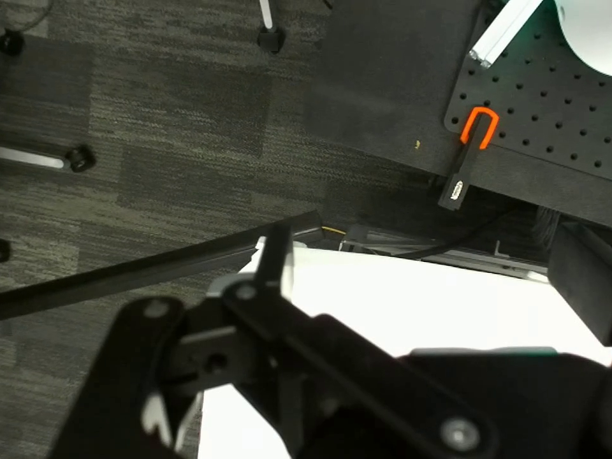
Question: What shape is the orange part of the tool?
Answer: The orange part is U-shaped.

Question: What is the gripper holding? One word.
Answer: Nothing

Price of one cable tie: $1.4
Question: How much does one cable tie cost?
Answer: One cable tie costs $1.4.

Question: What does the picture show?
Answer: A robot's view from above of a white surface, a dark carpeted floor, and a dark table with a perforated plate and an orange and black tool.

Question: Is the orange clamp at pixel (480, 125) less than 1000 millimetres from the camera? Reply YES or NO.
Answer: YES

